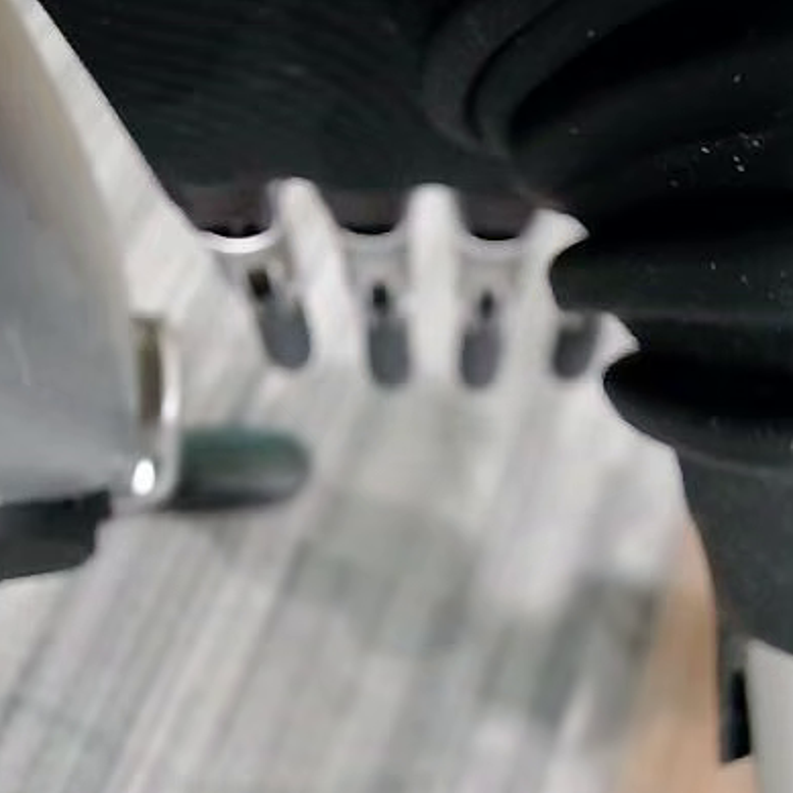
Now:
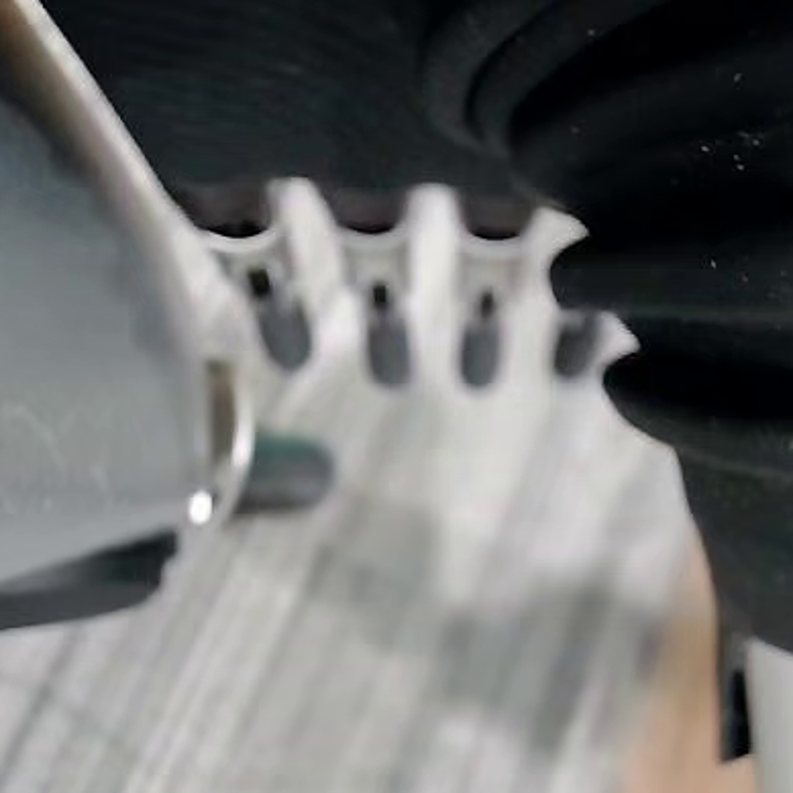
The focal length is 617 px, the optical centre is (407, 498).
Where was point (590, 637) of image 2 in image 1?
[582, 630]
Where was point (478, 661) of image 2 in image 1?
[466, 658]
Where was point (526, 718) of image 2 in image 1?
[519, 718]
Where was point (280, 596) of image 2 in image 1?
[256, 594]
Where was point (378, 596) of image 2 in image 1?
[360, 593]
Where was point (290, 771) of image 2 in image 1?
[272, 777]
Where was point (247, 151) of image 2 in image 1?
on the gripper
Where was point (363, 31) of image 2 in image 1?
on the gripper
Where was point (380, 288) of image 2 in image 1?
on the gripper
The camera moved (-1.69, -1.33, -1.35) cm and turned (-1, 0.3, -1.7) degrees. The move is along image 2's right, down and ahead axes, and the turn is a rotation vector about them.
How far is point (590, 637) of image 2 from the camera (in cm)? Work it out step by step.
Match in image 1: (582, 630)
Lens distortion: small
Corrected for the turn = (582, 630) rotated by (1, -0.3, 1.7) degrees = (574, 624)
Shift in x = 574 - 590 = -16 px
Pixels from centre = 574 - 407 = 167 px
Depth = (focal length * move right - pixels from centre * move ahead) / shift = (617 * (-1.69) - 167 * (-1.35)) / (-16) = (-1042.73 - (-225.45)) / (-16) = -817.28 / (-16) = 51.1 cm
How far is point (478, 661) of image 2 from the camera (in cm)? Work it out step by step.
Match in image 1: (466, 658)
Lens distortion: small
Corrected for the turn = (466, 658) rotated by (1, -0.3, 1.7) degrees = (458, 648)
Shift in x = 458 - 478 = -20 px
Pixels from centre = 458 - 407 = 51 px
Depth = (focal length * move right - pixels from centre * move ahead) / shift = (617 * (-1.69) - 51 * (-1.35)) / (-20) = (-1042.73 - (-68.85)) / (-20) = -973.88 / (-20) = 48.7 cm
